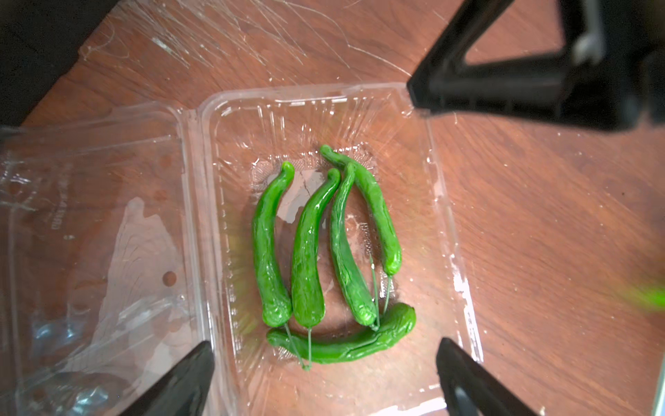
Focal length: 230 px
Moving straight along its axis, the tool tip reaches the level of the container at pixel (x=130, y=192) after 3.4 inches.
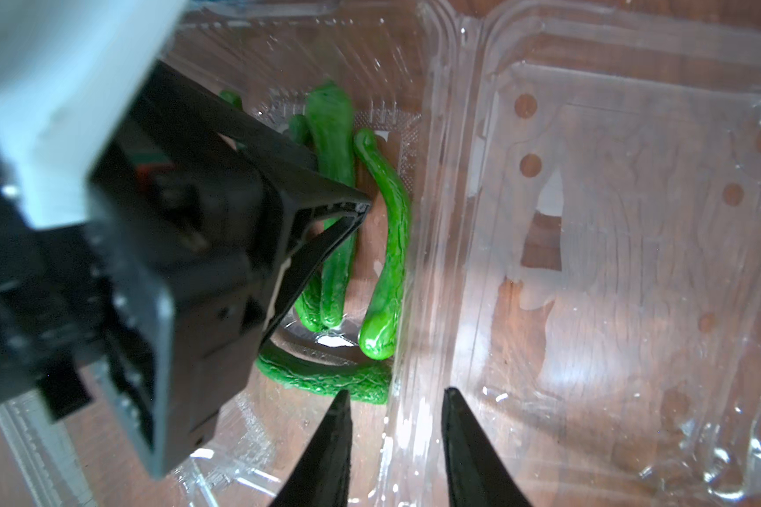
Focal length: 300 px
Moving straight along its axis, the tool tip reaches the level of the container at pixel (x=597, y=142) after 2.4 inches.
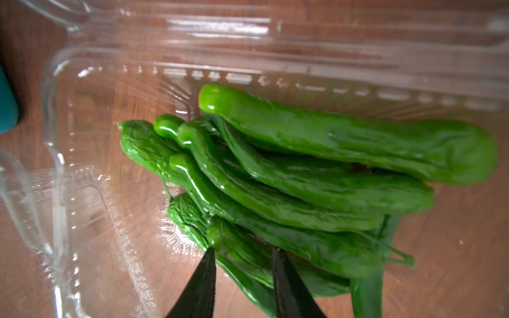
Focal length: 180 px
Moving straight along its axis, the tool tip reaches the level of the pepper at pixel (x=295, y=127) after 0.6 inches.
